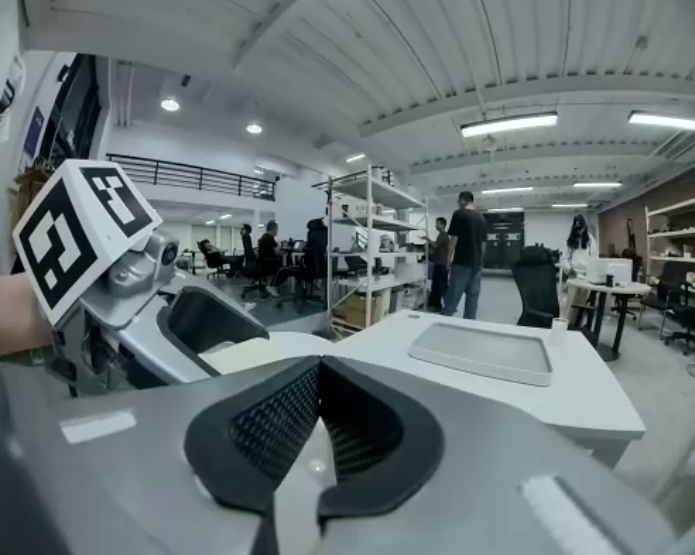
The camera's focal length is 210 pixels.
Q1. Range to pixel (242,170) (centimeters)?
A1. 533.4 cm

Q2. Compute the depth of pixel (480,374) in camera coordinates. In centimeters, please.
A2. 34.8 cm

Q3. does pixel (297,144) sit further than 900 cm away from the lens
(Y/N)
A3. N

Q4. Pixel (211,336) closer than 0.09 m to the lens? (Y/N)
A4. N

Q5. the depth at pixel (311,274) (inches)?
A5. 80.9 in

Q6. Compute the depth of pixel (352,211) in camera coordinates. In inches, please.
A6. 74.6 in

